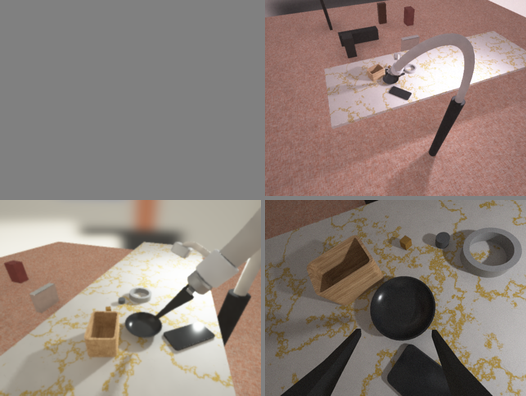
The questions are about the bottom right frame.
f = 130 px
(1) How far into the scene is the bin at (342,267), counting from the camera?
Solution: About 29.8 cm from the camera.
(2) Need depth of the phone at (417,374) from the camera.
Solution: Approximately 20.7 cm.
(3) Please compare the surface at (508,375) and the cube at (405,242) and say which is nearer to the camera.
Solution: The surface at (508,375) is nearer the lens.
